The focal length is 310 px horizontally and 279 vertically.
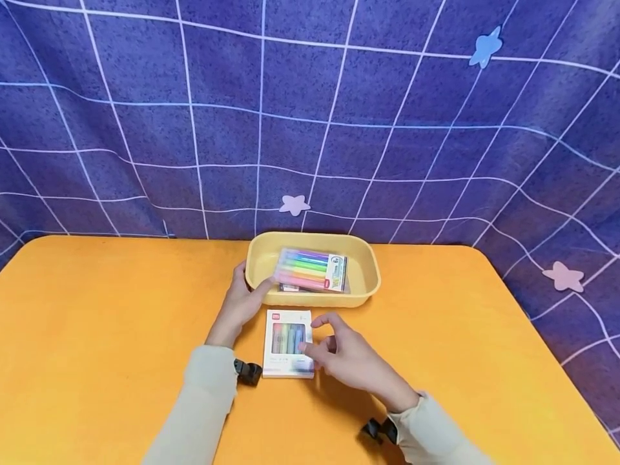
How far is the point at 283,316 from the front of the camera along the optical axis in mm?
534

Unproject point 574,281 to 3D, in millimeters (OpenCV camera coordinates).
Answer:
(451, 92, 554)

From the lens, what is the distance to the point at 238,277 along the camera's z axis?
52.1 centimetres

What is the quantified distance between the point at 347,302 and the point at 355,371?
20.0cm

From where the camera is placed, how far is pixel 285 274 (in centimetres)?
57.8

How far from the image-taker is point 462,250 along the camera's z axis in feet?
2.358

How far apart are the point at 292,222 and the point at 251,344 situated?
28.8 cm

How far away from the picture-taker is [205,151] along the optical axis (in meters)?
0.503

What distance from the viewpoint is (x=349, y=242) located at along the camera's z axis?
63.9 centimetres

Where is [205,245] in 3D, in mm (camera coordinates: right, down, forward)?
(-227, 30, 658)

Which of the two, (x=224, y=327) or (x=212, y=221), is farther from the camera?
(x=212, y=221)

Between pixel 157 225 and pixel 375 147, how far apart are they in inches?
18.31

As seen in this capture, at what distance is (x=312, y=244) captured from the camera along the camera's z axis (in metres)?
0.644

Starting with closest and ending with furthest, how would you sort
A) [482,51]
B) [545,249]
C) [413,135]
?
[482,51]
[413,135]
[545,249]

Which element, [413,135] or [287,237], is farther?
[287,237]

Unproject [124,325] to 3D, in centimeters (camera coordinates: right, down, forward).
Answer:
(-30.7, 17.1, 49.2)

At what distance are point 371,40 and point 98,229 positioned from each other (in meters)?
0.640

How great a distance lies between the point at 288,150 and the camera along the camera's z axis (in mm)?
513

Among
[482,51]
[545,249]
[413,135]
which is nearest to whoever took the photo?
[482,51]

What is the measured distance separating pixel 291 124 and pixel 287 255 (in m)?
0.279

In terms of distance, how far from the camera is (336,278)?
57.7cm

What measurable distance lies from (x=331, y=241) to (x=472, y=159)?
12.27 inches
